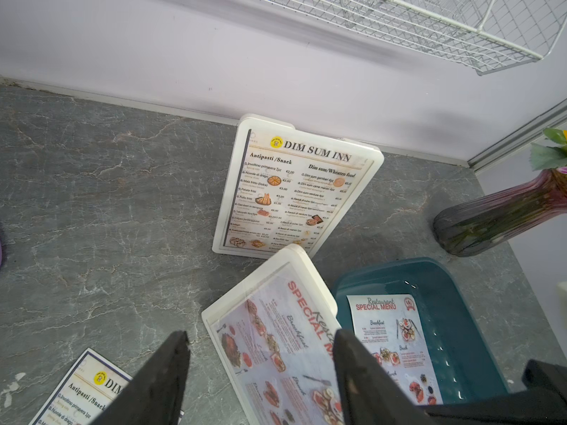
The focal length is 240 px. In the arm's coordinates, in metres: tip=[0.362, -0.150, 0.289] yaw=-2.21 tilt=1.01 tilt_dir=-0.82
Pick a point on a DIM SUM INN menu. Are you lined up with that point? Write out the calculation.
DIM SUM INN menu: at (299, 176)
Where the gripper would land if lowered vertically: (199, 351)
Gap right in the picture ≈ 0.084 m
Gap up in the picture ≈ 0.169 m
Picture right, in the arm's axes = (cos(yaw), sin(yaw)) = (cos(-2.21), sin(-2.21)) = (-0.597, -0.803)
Picture up, in the arm's axes = (-sin(yaw), cos(yaw)) = (0.803, -0.597)
Move = gap right × picture right + gap up × picture up = 0.084 × (-0.597, -0.803) + 0.169 × (0.803, -0.597) = (0.086, -0.168) m
New position = tip + move = (0.362, -0.150) + (0.086, -0.168) = (0.448, -0.318) m
Length of the move = √(0.086² + (-0.168)²) = 0.189 m
Lined up (within 0.02 m)? 0.189 ≥ 0.02, so no
